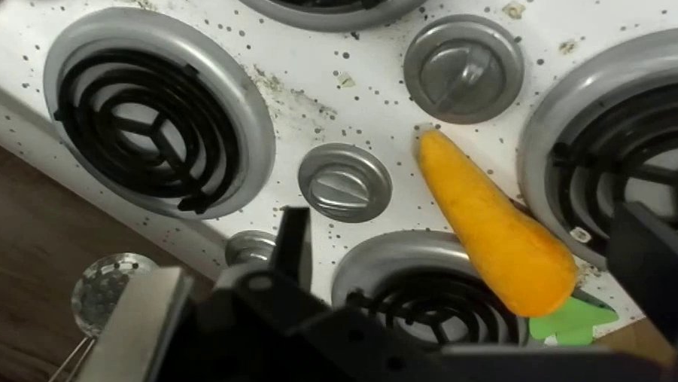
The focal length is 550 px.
Depth-wise, of the carrot plush at (498, 229) and the knob at (463, 69), the nearer is the knob.
The point at (22, 47) sits twelve inches from the camera.
Looking at the point at (81, 123) and the point at (451, 95), the camera sits closer to the point at (451, 95).
The direct distance between the carrot plush at (498, 229) and the knob at (463, 69) works out to three inches.
A straight line from the point at (451, 95) to the point at (327, 96) would be three inches long.
The distance from the camera to the point at (327, 96) is eleven inches.
